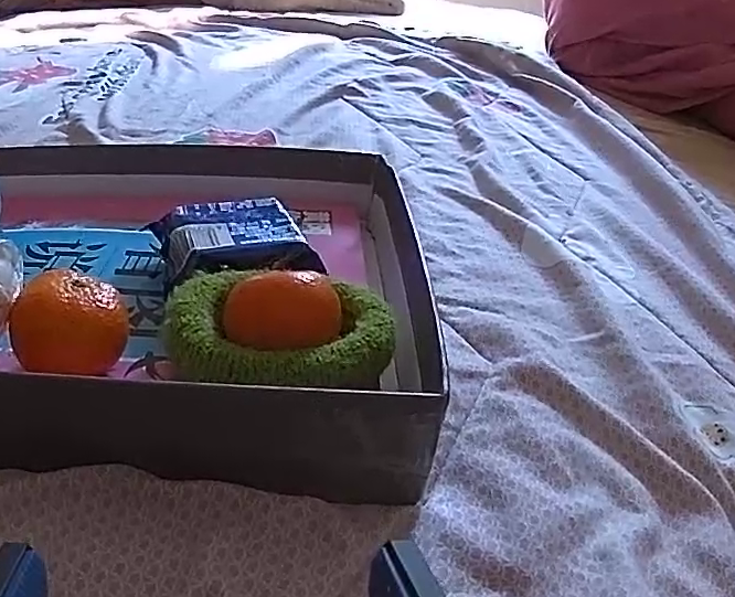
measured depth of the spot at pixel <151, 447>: 17.5 centimetres
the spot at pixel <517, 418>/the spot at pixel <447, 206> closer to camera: the spot at pixel <517, 418>
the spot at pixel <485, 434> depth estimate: 21.6 centimetres
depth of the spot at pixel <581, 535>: 17.9 centimetres
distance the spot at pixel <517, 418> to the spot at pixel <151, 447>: 12.0 centimetres
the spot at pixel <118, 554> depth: 15.2 centimetres
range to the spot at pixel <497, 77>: 70.8 centimetres
